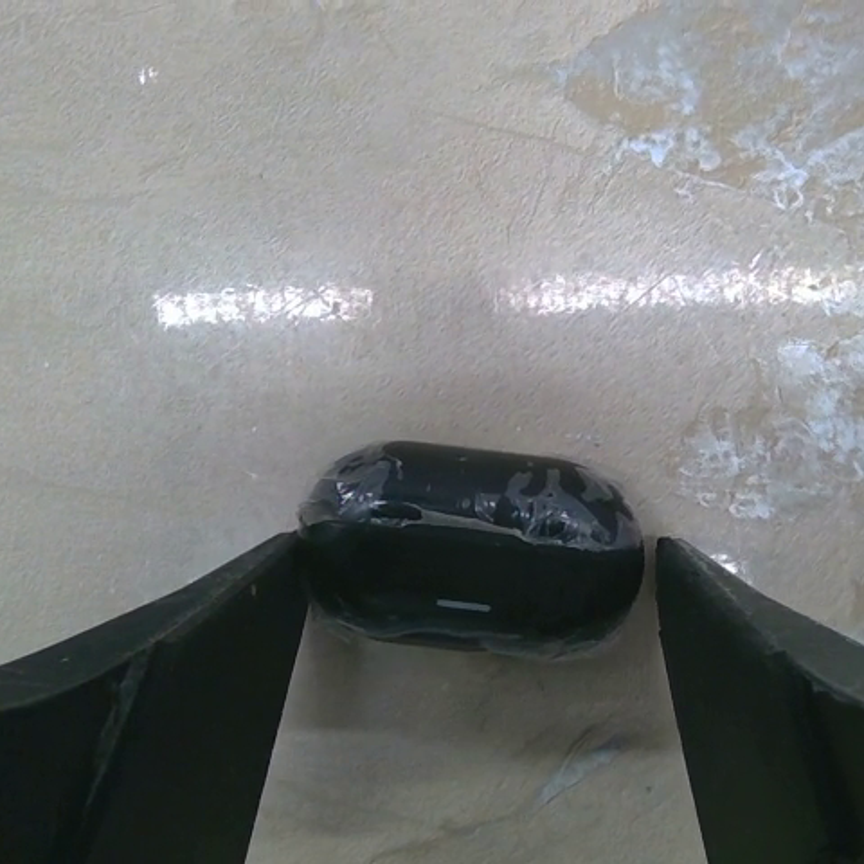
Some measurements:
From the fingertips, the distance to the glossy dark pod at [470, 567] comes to 2.0 cm.
